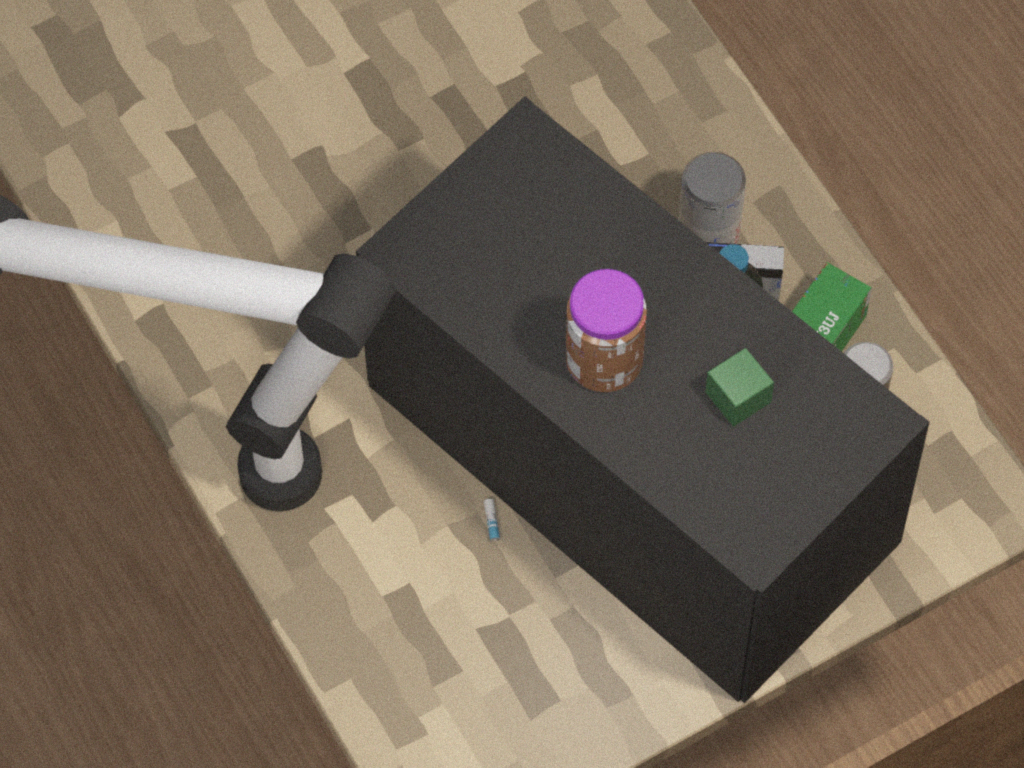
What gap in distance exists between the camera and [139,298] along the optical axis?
3723 mm

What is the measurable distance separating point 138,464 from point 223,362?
85.0 cm

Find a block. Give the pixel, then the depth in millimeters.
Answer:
(739, 387), 3310 millimeters

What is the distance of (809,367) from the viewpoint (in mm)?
3368

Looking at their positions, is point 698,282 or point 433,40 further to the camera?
point 433,40

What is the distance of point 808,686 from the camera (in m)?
4.374

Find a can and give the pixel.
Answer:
[713, 197]

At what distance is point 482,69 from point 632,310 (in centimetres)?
66.4

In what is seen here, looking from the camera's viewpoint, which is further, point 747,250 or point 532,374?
point 747,250

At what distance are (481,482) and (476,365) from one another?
10.41 inches

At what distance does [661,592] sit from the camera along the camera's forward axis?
11.343ft

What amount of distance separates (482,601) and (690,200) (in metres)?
0.467

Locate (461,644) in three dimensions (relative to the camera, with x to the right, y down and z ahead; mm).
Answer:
(-51, 261, 3548)

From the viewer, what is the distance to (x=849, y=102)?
4.746 m

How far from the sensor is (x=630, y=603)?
3.549 meters

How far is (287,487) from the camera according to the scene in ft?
11.768

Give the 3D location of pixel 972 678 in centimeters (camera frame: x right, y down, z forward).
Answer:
(57.0, 36.5, 437.8)

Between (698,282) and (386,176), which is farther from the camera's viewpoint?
(386,176)

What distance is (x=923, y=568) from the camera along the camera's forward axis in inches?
141.06
